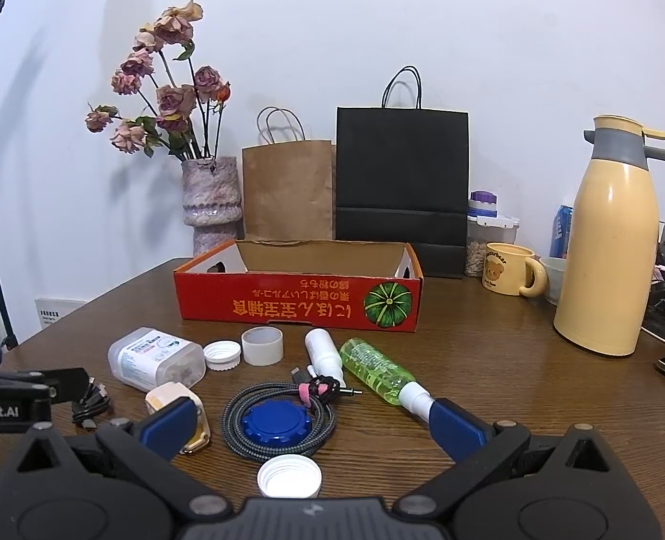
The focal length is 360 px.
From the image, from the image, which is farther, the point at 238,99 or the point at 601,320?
the point at 238,99

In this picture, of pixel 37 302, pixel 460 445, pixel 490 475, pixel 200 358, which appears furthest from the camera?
pixel 37 302

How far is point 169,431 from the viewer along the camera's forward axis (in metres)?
0.098

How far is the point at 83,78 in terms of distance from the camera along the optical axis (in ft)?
2.586

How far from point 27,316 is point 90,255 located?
578 mm

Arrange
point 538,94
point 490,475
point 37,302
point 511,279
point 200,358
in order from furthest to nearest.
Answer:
1. point 37,302
2. point 538,94
3. point 511,279
4. point 200,358
5. point 490,475

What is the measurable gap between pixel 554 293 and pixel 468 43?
571mm

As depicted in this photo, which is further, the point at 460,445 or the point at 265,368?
the point at 265,368

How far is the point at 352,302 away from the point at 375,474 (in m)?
0.242

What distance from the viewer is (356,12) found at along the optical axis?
0.667 metres

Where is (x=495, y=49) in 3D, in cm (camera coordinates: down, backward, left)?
(-52.0, -64.1, -37.3)

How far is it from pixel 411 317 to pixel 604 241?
0.276 metres

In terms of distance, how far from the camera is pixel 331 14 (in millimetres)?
676

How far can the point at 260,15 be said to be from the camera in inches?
27.36

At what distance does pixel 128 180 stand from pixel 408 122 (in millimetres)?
749

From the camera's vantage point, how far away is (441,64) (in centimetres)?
67.7

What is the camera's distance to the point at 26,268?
3.336ft

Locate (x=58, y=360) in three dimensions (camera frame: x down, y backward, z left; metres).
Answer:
(0.105, -0.351, 0.355)

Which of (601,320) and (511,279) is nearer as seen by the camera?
(601,320)

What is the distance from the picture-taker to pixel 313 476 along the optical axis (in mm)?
199

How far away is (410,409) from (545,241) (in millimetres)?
676

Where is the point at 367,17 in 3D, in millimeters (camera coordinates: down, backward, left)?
(-588, -668, -86)

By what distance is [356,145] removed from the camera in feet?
2.153
